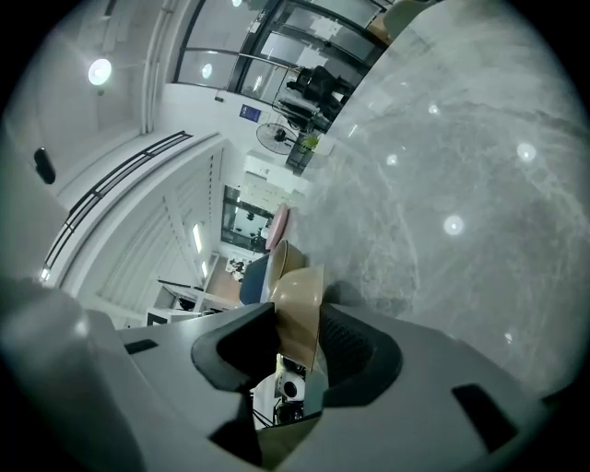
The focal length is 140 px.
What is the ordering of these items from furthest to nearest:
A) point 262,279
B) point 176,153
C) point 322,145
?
point 176,153 → point 262,279 → point 322,145

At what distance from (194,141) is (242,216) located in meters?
3.099

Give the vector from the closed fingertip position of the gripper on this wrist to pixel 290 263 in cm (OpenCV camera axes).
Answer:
(-0.2, 0.0, 15.0)

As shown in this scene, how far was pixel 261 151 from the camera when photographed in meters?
3.116

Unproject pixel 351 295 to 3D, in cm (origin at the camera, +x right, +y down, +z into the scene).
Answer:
(6.5, 7.1, 14.9)

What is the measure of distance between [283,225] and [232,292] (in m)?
5.363

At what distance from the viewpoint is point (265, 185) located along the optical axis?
338.4 centimetres

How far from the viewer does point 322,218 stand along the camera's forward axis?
0.290 meters

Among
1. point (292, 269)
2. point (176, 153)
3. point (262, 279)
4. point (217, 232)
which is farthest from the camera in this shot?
point (217, 232)

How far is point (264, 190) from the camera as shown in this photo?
3481mm

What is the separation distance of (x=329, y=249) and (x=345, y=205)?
7.8cm

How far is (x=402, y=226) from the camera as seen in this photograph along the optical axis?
116mm

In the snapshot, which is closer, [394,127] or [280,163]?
[394,127]

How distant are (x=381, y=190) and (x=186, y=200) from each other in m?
3.761

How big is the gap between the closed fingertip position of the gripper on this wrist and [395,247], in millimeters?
111

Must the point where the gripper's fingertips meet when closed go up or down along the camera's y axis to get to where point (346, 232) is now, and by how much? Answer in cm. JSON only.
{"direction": "up", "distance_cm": 5.6}

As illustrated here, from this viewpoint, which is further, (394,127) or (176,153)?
(176,153)

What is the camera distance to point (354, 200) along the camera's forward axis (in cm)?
20.4

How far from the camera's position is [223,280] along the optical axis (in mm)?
4919

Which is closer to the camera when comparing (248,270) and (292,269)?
(292,269)

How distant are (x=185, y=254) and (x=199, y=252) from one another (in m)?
0.432

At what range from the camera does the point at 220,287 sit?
4771mm

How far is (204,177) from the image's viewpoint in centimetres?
316.4

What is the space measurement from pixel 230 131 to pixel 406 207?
399.8 centimetres

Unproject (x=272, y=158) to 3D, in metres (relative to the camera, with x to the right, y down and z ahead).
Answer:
(-0.581, -1.912, 3.203)

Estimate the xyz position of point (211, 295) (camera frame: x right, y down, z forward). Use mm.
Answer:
(-796, 576, 1145)

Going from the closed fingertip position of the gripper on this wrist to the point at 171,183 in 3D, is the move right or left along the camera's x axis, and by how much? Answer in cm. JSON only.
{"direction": "left", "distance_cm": 197.6}
